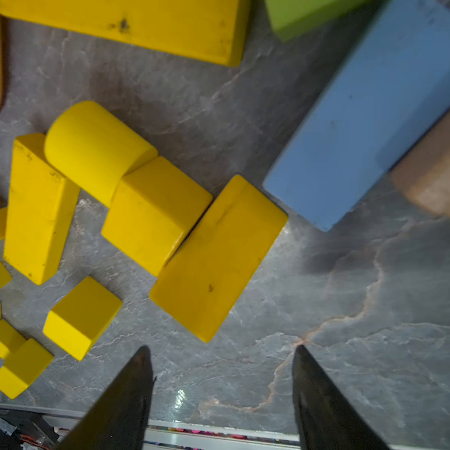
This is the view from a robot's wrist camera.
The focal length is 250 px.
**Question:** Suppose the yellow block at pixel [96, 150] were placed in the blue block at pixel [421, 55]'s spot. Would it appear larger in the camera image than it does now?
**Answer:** Yes

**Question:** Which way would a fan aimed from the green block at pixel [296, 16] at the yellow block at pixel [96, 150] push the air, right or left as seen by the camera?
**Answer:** Left

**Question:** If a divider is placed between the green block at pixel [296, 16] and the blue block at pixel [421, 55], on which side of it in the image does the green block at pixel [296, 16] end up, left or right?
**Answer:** Left

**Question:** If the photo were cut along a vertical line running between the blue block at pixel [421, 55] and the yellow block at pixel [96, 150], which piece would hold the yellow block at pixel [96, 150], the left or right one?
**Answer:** Left

